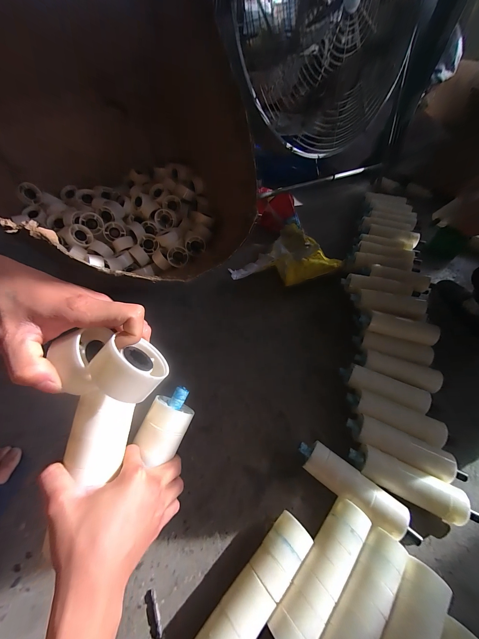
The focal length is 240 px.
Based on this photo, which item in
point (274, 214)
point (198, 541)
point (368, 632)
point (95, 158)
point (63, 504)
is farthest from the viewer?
point (274, 214)

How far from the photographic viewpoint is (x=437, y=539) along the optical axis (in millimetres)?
438

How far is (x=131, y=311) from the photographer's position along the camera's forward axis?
209 millimetres

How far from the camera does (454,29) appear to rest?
1.163 meters

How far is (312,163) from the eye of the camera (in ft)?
3.869

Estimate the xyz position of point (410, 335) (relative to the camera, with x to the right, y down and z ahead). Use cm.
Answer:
(46.2, 4.3, 64.1)

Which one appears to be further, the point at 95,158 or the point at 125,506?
the point at 95,158

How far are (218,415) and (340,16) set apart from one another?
132.9 centimetres

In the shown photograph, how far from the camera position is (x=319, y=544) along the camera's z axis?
0.390m

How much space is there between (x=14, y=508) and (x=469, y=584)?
798mm

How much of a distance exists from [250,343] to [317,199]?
1092mm

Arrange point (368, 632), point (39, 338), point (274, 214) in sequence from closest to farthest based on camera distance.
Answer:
point (39, 338)
point (368, 632)
point (274, 214)

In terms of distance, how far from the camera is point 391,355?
2.068ft

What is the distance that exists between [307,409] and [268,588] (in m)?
0.313

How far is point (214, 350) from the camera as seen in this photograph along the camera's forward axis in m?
0.666

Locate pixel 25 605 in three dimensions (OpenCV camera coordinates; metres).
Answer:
(-0.328, 0.438, 0.364)

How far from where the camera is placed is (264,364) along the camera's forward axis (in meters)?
0.639

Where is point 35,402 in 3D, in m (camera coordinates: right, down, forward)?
(-0.469, 0.192, 0.546)

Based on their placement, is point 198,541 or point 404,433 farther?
point 404,433

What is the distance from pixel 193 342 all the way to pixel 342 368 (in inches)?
15.95

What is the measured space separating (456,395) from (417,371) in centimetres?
8.8

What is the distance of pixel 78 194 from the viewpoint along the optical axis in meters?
0.763

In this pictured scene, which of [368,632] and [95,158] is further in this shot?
[95,158]
